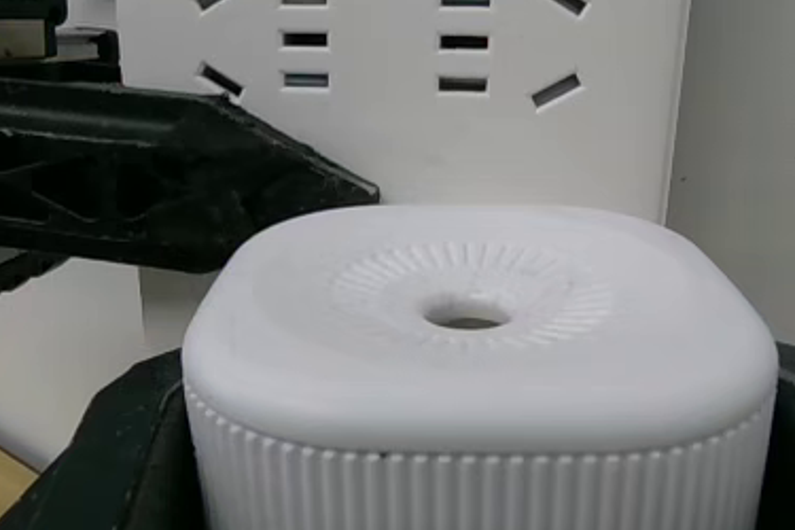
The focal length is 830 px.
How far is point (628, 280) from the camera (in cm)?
8.8
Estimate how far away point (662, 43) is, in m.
0.110
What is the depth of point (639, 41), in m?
0.110
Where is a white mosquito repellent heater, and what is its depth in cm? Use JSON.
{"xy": [473, 405], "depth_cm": 6.4}
